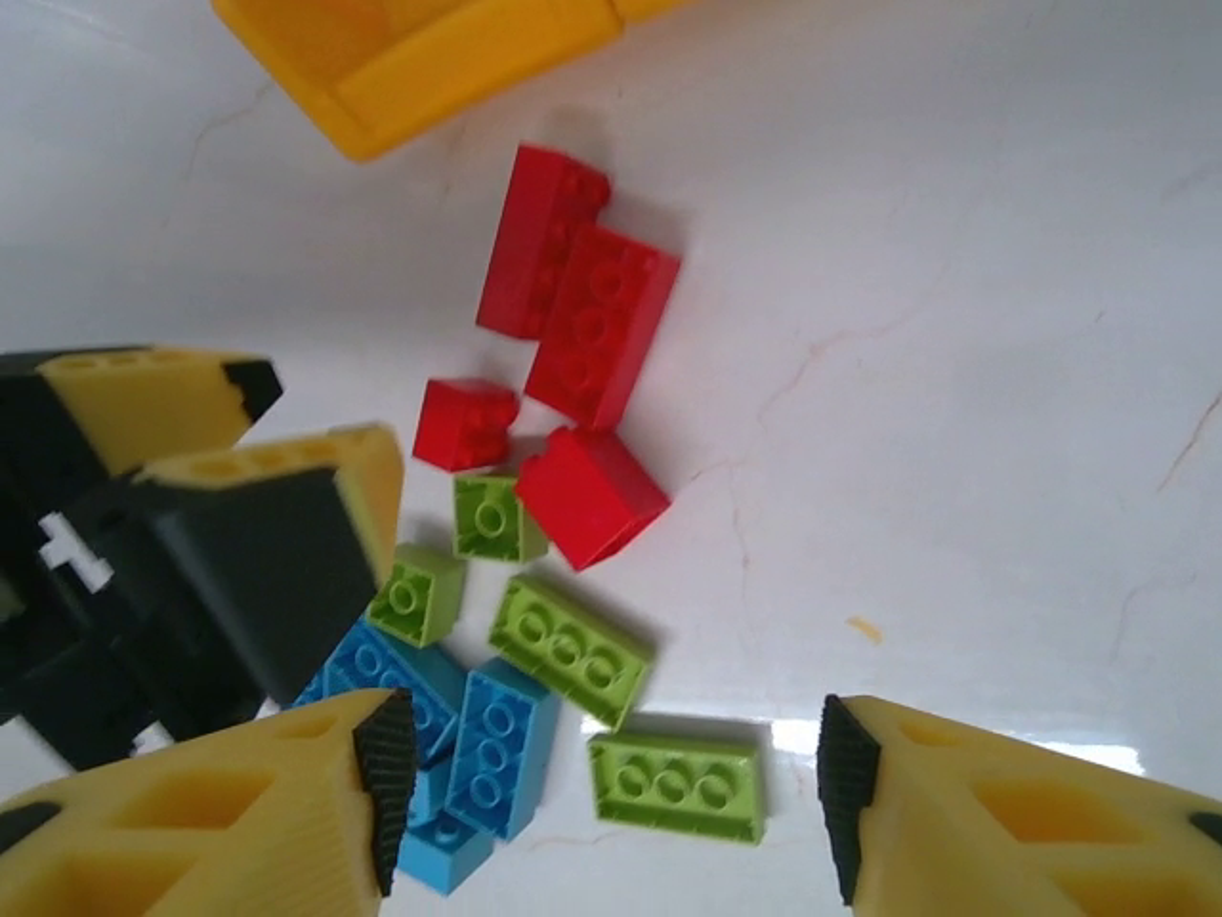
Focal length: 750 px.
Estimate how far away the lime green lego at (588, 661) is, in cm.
30.0
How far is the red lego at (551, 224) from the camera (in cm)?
24.6
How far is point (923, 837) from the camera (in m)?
0.067
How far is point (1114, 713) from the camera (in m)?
0.215
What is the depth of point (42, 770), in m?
0.490
